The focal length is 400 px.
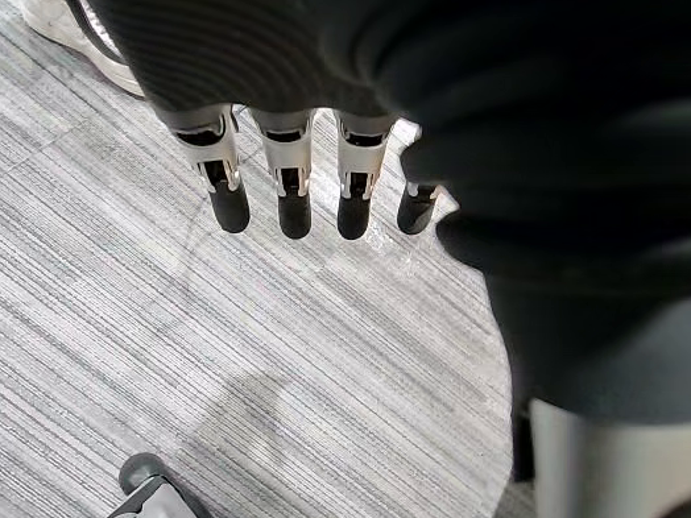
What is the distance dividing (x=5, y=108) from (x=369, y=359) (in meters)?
0.666

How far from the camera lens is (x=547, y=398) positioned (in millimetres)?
55

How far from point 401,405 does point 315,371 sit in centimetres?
15.7

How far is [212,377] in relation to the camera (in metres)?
0.557

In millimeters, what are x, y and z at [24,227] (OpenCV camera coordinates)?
(-442, -43, 543)

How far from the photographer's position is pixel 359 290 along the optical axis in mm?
688

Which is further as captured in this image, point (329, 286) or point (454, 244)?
point (329, 286)

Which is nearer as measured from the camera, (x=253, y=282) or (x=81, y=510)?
(x=81, y=510)

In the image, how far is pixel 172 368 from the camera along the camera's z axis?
542mm

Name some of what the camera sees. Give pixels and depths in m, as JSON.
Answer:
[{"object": "floor", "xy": [102, 360], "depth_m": 0.517}, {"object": "white shoe", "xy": [62, 17], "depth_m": 0.627}]

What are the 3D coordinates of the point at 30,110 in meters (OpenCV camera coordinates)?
(-0.468, -0.220, 0.601)

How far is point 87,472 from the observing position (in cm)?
46.8

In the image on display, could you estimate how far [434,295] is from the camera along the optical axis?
2.431 feet

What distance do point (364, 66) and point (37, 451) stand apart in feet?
2.002

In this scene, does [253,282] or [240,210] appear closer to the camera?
[240,210]

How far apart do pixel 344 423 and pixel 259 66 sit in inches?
23.52

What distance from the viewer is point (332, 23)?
5.4 centimetres

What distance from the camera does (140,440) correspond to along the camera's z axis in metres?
0.498
